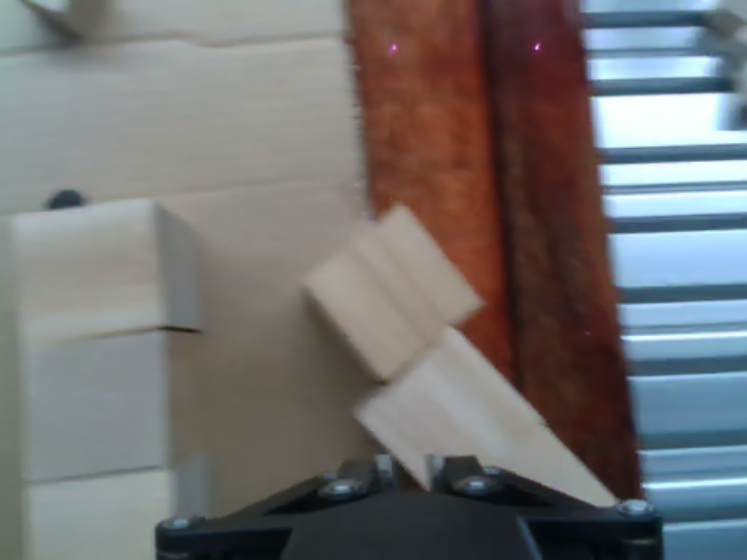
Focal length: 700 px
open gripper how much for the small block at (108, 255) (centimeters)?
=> 8.3 cm
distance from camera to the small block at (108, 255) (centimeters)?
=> 31.7 cm
